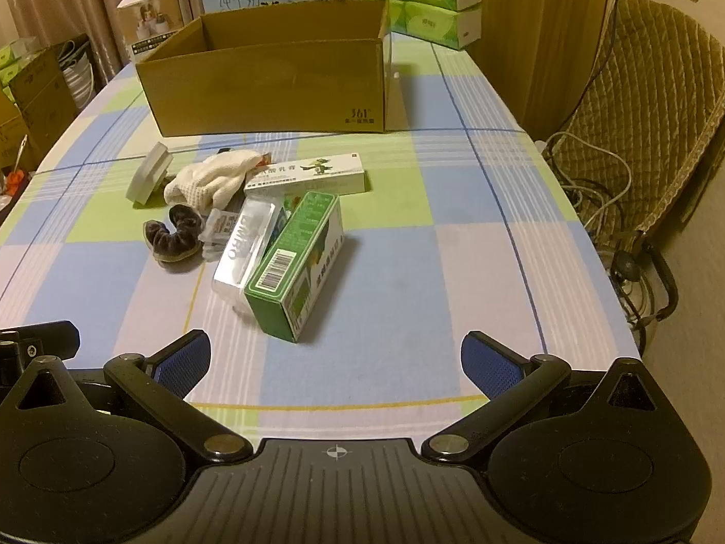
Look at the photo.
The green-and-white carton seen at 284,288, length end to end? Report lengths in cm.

12.9cm

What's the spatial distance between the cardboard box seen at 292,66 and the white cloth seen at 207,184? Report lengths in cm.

17.8cm

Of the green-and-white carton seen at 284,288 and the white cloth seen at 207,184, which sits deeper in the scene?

the white cloth

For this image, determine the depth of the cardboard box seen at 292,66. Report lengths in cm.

42.2cm

